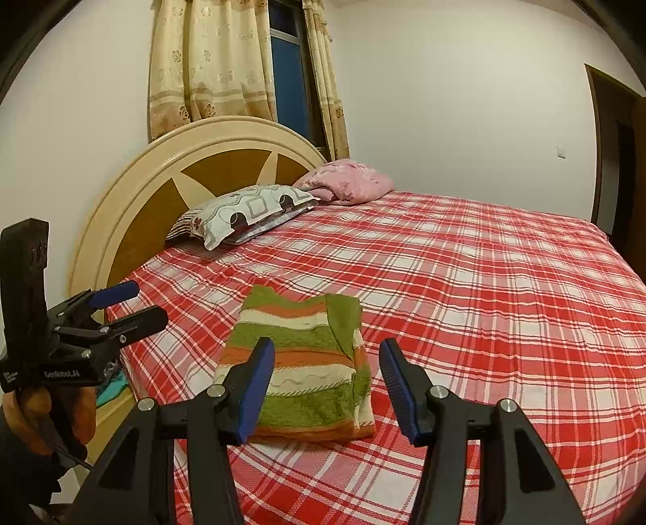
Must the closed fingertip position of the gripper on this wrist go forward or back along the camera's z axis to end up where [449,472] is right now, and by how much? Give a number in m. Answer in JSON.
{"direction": "back", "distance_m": 0.087}

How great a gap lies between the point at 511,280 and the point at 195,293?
0.796 metres

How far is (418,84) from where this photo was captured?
147.2cm

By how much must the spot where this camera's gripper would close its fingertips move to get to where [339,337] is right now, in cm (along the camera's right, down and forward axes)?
(1.8, 4.6, 21.1)

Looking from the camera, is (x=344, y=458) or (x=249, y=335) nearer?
(x=344, y=458)

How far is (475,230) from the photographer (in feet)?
2.566

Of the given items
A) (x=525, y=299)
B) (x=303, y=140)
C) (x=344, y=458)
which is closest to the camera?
(x=344, y=458)

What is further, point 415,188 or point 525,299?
point 415,188

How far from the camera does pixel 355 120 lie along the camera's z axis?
1.756 metres

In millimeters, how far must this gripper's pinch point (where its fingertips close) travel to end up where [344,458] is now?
198

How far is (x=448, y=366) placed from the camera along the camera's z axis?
324mm

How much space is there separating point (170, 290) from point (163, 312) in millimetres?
562

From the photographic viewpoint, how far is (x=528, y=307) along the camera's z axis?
0.391 metres

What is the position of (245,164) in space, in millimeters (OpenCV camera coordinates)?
(-419, -589, 1147)

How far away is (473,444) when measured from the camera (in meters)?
0.204

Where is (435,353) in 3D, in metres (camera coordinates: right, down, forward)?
(0.172, 0.119, 0.351)

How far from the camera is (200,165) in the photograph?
931mm

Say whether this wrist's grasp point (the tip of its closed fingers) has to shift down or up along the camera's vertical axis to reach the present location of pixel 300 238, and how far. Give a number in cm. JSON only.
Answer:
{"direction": "up", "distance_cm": 17.1}

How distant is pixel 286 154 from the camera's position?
1366 mm

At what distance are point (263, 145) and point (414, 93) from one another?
53.86 inches

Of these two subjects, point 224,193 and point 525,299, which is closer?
point 525,299

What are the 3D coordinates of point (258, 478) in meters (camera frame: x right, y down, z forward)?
(-0.081, 0.241, 0.217)

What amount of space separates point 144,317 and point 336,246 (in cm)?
64.5

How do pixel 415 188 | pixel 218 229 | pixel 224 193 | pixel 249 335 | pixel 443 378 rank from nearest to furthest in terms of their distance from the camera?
1. pixel 443 378
2. pixel 249 335
3. pixel 218 229
4. pixel 224 193
5. pixel 415 188

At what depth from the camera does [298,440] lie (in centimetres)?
25.5

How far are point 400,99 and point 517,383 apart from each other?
212.9 cm

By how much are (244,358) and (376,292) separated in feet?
1.010
